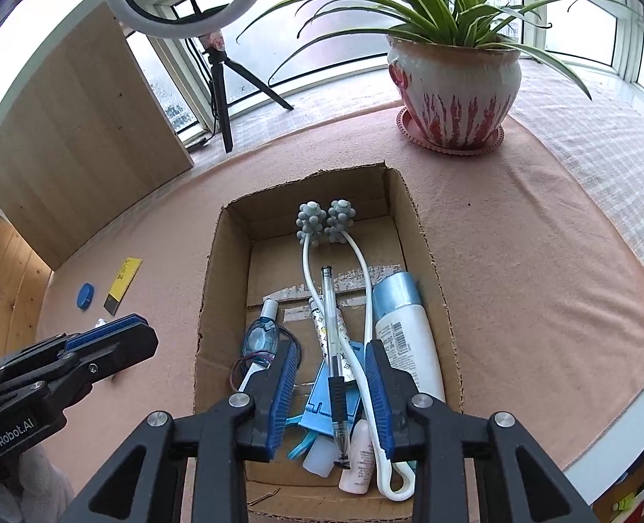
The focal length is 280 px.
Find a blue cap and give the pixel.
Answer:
[85,295]

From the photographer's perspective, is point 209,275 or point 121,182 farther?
point 121,182

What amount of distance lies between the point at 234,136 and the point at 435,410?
53.7 centimetres

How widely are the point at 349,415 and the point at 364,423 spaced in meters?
0.01

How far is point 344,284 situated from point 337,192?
85 mm

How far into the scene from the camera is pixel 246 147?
43.5cm

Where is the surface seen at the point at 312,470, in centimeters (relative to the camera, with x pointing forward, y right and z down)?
(15.6, -0.8, 14.9)

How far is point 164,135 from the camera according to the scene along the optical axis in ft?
1.31

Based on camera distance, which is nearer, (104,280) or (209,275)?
(209,275)

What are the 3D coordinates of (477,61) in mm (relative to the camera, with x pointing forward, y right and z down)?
(178, 143, -192)

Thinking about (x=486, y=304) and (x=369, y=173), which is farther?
(x=369, y=173)

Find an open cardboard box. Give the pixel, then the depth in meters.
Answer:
(212, 279), 0.219 meters

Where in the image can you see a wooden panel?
(82, 145)

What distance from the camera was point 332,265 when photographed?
25.7cm

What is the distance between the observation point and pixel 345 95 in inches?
17.84

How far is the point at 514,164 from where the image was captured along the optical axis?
0.885 feet

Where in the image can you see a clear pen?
(328, 306)

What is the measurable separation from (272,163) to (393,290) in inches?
10.84

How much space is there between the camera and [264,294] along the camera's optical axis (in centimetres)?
25.9

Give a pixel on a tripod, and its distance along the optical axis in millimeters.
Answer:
(220, 91), 376 millimeters

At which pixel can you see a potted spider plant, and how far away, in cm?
[454,96], 21.8 cm

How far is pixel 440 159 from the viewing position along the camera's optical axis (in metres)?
0.30

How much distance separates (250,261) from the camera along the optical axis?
0.28 metres
